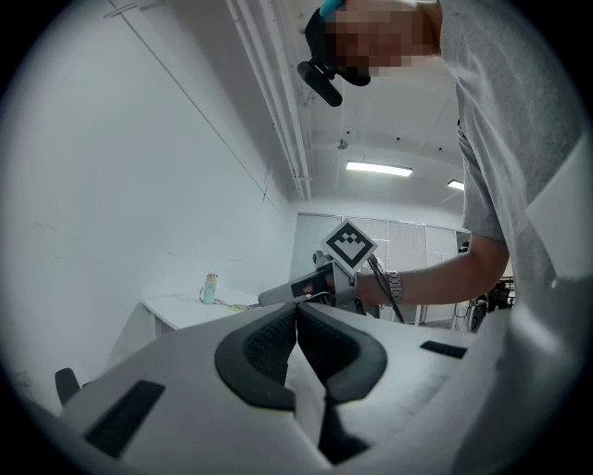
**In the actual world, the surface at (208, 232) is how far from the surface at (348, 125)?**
about 3.08 m

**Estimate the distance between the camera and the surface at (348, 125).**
about 2.27 m

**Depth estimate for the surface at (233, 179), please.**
about 1.41 m

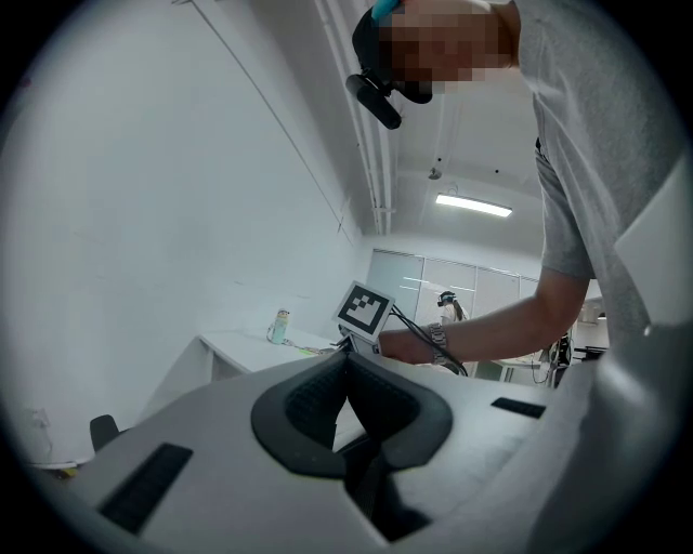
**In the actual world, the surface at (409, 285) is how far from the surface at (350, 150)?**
about 2.64 m

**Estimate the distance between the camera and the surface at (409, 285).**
about 3.16 m

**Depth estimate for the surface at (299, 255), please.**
about 1.46 m

